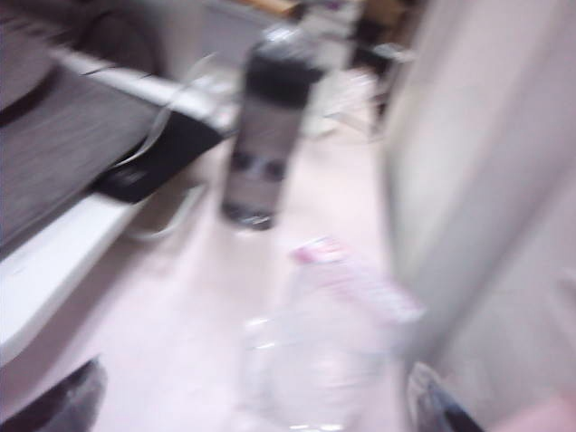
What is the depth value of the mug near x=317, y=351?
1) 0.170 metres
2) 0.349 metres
2) 0.349 metres
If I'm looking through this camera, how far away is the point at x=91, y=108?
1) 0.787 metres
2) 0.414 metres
2) 0.414 metres
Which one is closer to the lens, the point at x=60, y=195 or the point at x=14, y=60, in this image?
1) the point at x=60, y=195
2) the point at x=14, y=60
1) the point at x=60, y=195
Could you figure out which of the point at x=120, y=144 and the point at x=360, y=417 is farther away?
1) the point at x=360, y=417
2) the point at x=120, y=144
2) the point at x=120, y=144
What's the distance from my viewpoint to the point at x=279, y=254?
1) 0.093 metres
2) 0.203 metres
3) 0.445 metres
3) 0.445 metres
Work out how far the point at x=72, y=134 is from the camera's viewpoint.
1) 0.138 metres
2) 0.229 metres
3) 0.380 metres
3) 0.380 metres
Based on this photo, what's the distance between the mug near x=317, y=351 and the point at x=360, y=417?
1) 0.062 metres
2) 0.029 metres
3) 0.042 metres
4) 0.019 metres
1) 0.062 metres
